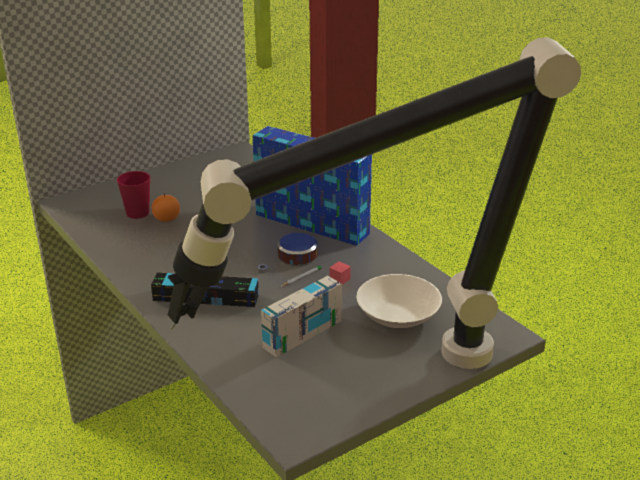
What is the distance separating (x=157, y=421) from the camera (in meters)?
2.571

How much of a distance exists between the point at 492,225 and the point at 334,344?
387 mm

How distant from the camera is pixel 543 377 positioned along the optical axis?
2.722m

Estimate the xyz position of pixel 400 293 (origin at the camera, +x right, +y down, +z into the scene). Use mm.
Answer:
(159, 106, 1845)

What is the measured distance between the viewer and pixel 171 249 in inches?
79.47

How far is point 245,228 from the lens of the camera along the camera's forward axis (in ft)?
6.869

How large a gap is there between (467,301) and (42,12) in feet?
3.717

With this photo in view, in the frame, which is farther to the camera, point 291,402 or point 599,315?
point 599,315

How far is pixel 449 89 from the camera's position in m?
1.406

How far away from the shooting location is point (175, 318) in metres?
1.528

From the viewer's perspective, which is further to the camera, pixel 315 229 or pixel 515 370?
pixel 515 370

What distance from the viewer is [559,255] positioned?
129.79 inches

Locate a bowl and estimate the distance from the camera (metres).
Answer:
(399, 300), 1.839 metres

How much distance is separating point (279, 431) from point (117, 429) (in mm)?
1146

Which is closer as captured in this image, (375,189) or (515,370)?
(515,370)

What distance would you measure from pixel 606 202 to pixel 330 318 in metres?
2.185

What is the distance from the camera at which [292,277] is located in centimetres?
192.1

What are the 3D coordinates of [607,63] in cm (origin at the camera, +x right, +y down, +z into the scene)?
(152.3, -93.5, 493.4)

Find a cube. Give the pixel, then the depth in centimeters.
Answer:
[340, 272], 188.0 centimeters
